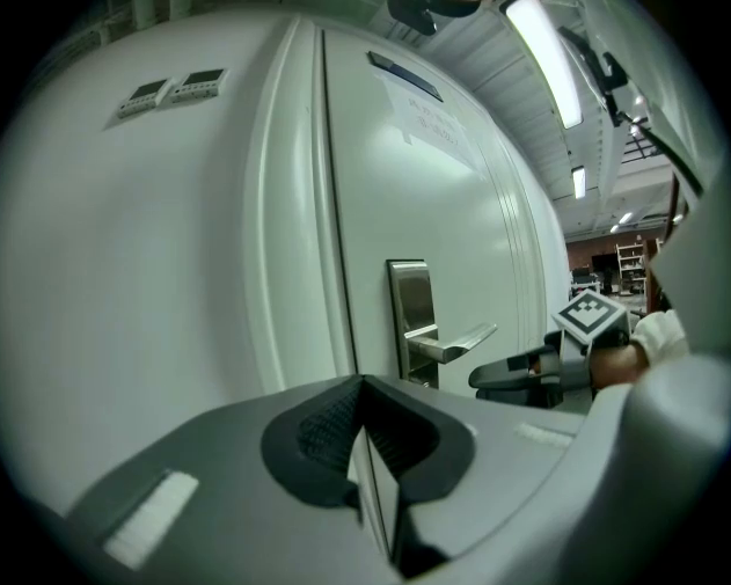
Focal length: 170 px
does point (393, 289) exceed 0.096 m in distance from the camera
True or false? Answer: True
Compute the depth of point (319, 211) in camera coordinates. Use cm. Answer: 19.0 cm
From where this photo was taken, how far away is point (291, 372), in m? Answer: 0.152 m
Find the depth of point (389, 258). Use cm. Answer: 23.0 cm
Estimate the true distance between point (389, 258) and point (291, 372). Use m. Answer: 0.178 m
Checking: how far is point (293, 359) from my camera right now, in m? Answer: 0.156 m
